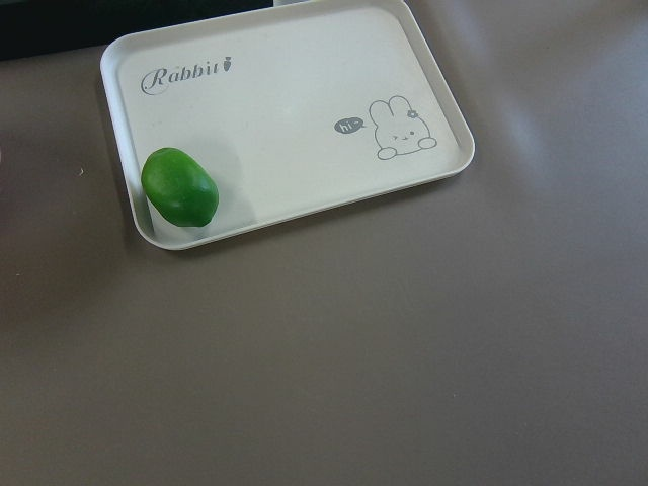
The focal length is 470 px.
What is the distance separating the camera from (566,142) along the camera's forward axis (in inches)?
18.11

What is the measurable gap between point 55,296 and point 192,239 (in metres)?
0.11

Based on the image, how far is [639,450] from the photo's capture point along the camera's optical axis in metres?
0.37

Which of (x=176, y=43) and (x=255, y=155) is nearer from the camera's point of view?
(x=255, y=155)

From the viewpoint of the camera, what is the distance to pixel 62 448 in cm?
33.1

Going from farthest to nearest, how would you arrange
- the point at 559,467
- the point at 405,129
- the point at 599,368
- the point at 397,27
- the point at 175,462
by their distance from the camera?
1. the point at 397,27
2. the point at 405,129
3. the point at 599,368
4. the point at 559,467
5. the point at 175,462

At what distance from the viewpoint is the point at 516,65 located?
0.49 metres

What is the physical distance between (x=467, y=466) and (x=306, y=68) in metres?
0.38

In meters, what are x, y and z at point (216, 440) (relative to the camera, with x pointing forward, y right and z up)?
(0.341, -0.079, -0.142)

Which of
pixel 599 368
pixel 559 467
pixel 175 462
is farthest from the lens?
pixel 599 368

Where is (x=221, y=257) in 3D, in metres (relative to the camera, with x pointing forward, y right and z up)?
(0.389, -0.085, -0.010)

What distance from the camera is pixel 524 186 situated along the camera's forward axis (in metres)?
0.44

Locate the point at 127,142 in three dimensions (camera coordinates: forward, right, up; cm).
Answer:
(41.3, -17.3, 9.1)

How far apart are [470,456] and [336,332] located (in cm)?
13.5

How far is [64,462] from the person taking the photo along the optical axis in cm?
32.8

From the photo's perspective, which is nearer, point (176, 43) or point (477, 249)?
point (477, 249)

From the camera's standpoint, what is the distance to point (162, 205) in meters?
0.36

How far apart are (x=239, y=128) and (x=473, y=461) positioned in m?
0.34

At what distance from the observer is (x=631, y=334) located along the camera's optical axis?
1.307 ft

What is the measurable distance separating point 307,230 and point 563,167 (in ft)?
0.84

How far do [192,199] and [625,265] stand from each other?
378mm

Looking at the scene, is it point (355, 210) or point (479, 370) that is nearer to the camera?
point (479, 370)

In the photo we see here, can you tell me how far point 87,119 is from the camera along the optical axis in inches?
16.56
